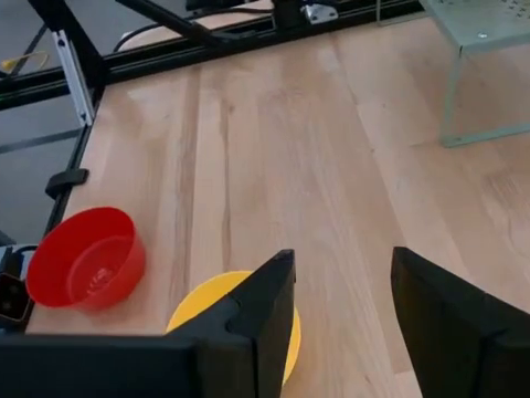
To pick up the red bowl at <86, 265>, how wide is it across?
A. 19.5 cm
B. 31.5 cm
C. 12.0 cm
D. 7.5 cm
C
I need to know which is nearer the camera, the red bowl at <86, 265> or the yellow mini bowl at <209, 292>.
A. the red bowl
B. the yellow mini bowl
B
